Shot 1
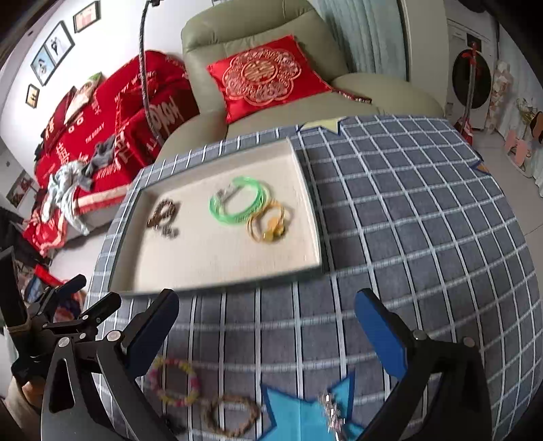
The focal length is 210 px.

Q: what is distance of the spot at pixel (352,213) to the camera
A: 9.0 inches.
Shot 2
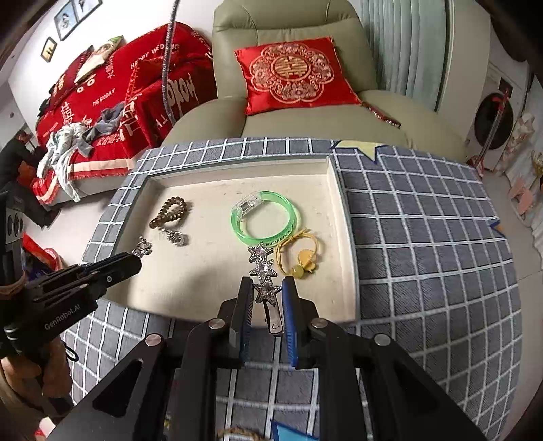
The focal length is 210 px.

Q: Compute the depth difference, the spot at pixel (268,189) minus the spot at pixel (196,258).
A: 1.8 inches.
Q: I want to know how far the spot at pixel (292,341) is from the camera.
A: 2.9 inches.
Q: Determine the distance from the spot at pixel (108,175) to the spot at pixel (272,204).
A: 43.6 inches.
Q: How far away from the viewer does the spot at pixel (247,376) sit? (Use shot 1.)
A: 6.5 inches.
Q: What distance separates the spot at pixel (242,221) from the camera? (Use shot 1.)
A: 10.4 inches.
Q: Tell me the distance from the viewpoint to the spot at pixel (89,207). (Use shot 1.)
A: 38.6 inches.
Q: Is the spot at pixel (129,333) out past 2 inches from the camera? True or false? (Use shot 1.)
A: True.
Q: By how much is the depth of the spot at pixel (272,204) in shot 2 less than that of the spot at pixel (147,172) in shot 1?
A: 7.2 inches.
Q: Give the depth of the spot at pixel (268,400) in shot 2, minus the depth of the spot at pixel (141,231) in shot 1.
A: -6.8 inches.
